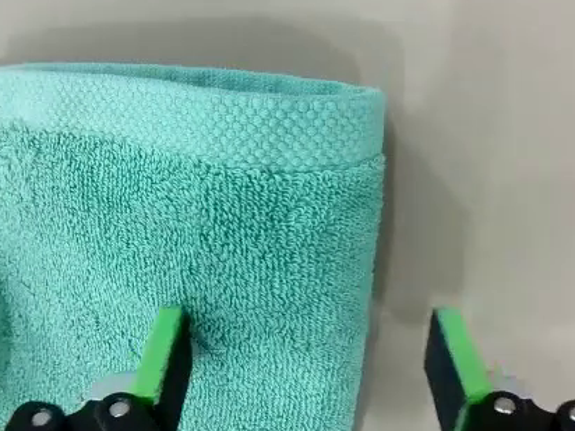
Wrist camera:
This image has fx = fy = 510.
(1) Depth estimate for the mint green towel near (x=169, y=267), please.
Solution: Roughly 5.3 in from the viewpoint.
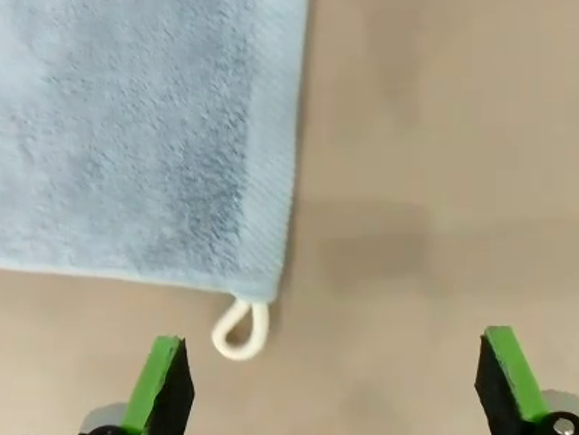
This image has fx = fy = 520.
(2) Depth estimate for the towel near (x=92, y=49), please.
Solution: Roughly 6.8 in from the viewpoint.
